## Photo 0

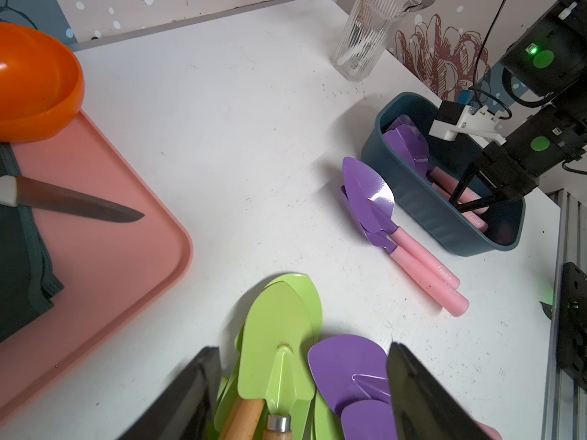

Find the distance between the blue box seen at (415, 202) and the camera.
33.3 centimeters
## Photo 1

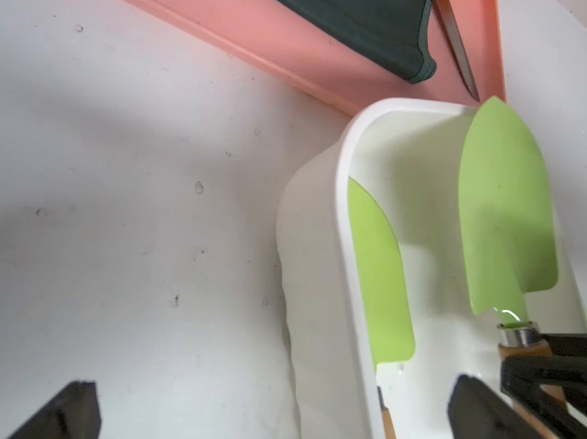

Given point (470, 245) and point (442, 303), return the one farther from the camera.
point (442, 303)
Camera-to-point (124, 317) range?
15.2 centimeters
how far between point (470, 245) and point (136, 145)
14.9 centimeters
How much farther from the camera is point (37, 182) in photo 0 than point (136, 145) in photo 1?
6.9 centimeters
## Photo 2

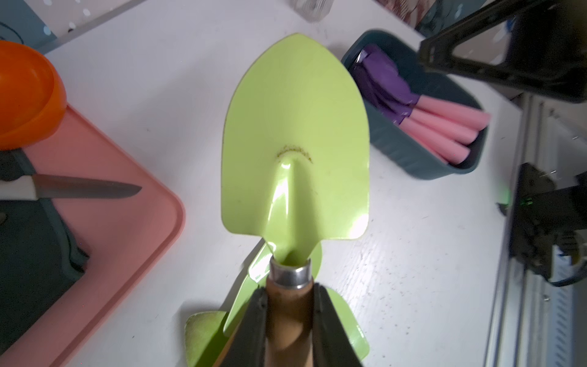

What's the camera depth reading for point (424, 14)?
51.2 centimeters
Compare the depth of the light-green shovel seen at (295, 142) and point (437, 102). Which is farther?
point (437, 102)
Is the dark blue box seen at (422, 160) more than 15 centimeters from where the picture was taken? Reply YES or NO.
YES
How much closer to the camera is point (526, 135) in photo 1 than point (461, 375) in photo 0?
8.2 centimeters
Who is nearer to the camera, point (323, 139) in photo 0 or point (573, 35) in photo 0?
point (573, 35) in photo 0
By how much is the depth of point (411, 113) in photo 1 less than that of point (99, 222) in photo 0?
6.2 centimeters
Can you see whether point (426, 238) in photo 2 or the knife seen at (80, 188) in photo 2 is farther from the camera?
point (426, 238) in photo 2
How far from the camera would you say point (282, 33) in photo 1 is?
21.6 centimeters
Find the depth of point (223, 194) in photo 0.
29.0 centimeters
